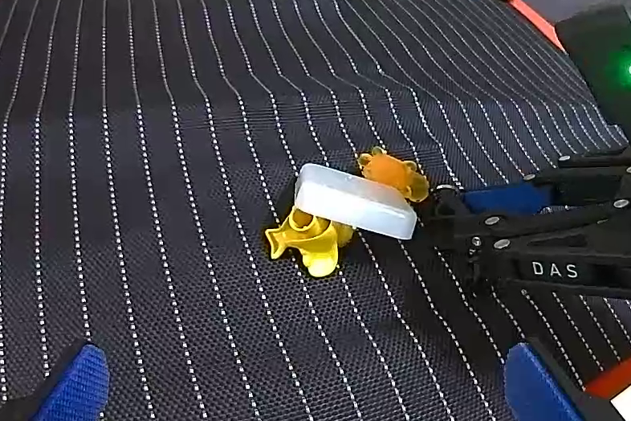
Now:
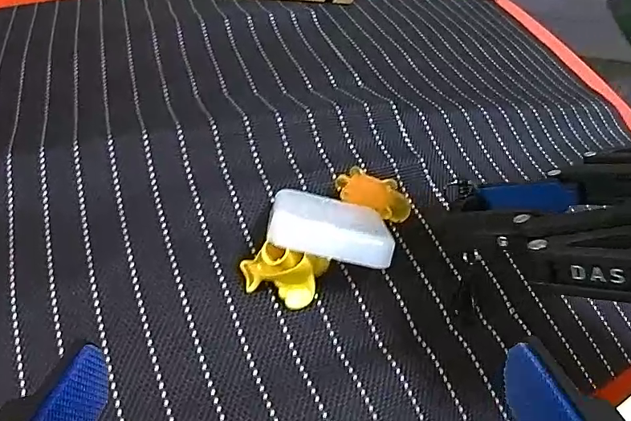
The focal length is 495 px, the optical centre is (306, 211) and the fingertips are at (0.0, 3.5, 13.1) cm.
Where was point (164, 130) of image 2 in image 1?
[192, 104]
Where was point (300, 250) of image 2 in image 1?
[327, 217]
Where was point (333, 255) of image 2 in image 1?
[358, 224]
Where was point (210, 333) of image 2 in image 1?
[234, 297]
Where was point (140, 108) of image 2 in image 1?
[168, 83]
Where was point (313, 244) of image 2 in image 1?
[339, 213]
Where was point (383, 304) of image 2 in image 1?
[401, 278]
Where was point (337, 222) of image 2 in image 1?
[361, 195]
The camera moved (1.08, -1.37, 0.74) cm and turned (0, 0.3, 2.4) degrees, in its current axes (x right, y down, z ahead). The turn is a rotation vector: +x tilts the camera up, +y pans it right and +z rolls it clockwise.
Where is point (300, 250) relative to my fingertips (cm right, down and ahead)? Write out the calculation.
In image 1: (327, 217)
Lens distortion: small
Without the rotation = (327, 217) rotated by (0, -0.3, -2.4) degrees = (325, 216)
Shift in y = 216 − 250 = -34 px
Pixels from centre = 216 − 211 = 5 px
Depth = (focal length × move down − pixels from centre × move ahead) ÷ shift = (495 × (-1.37) − 5 × 0.74) ÷ (-34) = (-678.15 − 3.7) ÷ (-34) = -681.85 ÷ (-34) = 20.1 cm
Right of the camera = (x − centre x) × depth ÷ focal length = (300 − 306) × 20.1 ÷ 495 = -0.2 cm
Down from the camera = (y − centre y) × depth ÷ focal length = (250 − 211) × 20.1 ÷ 495 = 1.6 cm
From the fingertips = (right, down, depth) − fingertips = (-0.2, 1.6, 20.1) − (0.0, 3.5, 13.1) = (-0.2, -1.9, 7.0) cm
Between the fingers? no
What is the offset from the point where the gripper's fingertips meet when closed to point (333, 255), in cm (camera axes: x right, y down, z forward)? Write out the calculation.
In image 1: (358, 224)
Lens distortion: small
Without the rotation = (358, 224) rotated by (0, -0.3, -2.4) degrees = (356, 222)
Shift in y = 222 − 255 = -33 px
Pixels from centre = 222 − 211 = 11 px
Depth = (focal length × move down − pixels from centre × move ahead) ÷ shift = (495 × (-1.37) − 11 × 0.74) ÷ (-33) = (-678.15 − 8.14) ÷ (-33) = -686.29 ÷ (-33) = 20.8 cm
Right of the camera = (x − centre x) × depth ÷ focal length = (333 − 306) × 20.8 ÷ 495 = 1.1 cm
Down from the camera = (y − centre y) × depth ÷ focal length = (255 − 211) × 20.8 ÷ 495 = 1.8 cm
From the fingertips = (right, down, depth) − fingertips = (1.1, 1.8, 20.8) − (0.0, 3.5, 13.1) = (1.1, -1.7, 7.7) cm
Between the fingers? no
